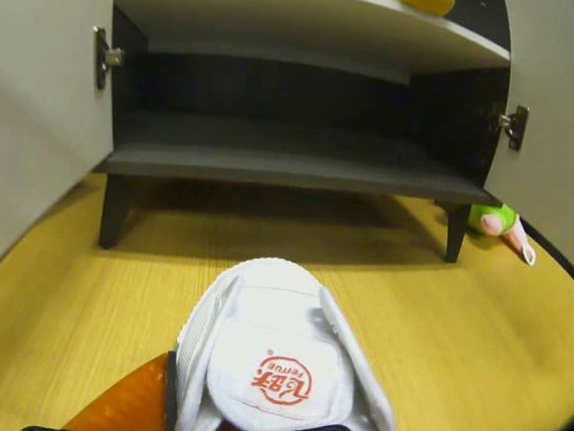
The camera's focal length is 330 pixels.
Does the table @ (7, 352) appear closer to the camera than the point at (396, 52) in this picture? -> Yep.
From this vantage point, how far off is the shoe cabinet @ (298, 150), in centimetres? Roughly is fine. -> About 37 centimetres.
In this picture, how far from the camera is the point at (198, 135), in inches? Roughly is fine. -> About 14 inches.
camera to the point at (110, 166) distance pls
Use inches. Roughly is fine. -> About 10 inches.
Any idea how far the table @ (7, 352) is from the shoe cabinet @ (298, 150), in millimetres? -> About 380 millimetres.
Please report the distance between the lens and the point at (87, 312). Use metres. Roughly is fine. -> About 0.24 metres.
